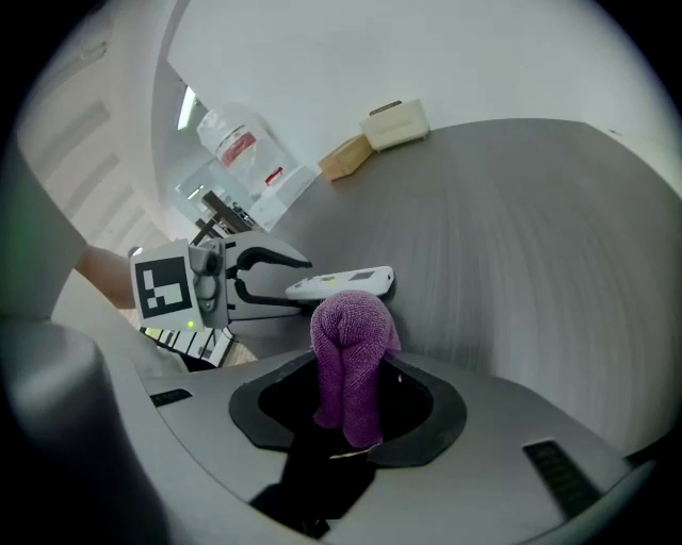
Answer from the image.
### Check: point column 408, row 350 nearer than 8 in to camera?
Yep.

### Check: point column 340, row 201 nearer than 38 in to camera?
Yep.

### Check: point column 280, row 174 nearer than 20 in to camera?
Nope.

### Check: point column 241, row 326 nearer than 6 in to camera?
Nope.

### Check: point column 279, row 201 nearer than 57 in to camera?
Yep.

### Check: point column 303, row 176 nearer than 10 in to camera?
Nope.

